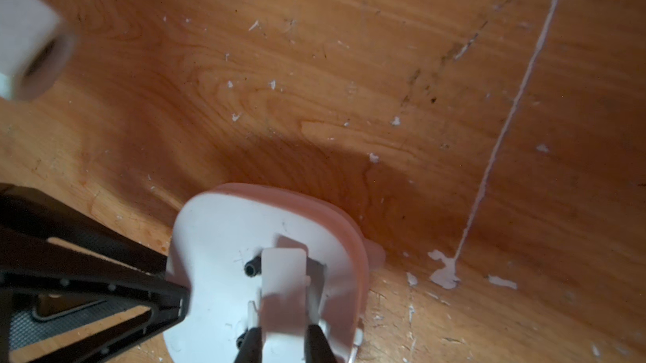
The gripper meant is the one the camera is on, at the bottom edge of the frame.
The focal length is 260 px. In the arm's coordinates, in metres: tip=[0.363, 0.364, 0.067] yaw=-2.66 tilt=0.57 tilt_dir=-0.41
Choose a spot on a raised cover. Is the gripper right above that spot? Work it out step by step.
Raised cover: at (282, 279)
Where the gripper would land: (286, 341)
Error right in the image: about -0.003 m
Error up in the image: about 0.020 m
Image right, in the arm's axes = (cos(yaw), sin(yaw)) = (cos(-2.66), sin(-2.66)) = (-0.886, -0.463)
Image up, in the arm's axes = (-sin(yaw), cos(yaw)) = (0.463, -0.886)
Move = error right * image right + error up * image up = -0.003 * (-0.886, -0.463) + 0.020 * (0.463, -0.886) = (0.012, -0.016) m
Goal = tip + move = (0.363, 0.364) + (0.012, -0.016) = (0.375, 0.348) m
Length of the move = sqrt(0.012^2 + (-0.016)^2) = 0.02000 m
Lined up (within 0.02 m)? 0.02000 >= 0.02, so no
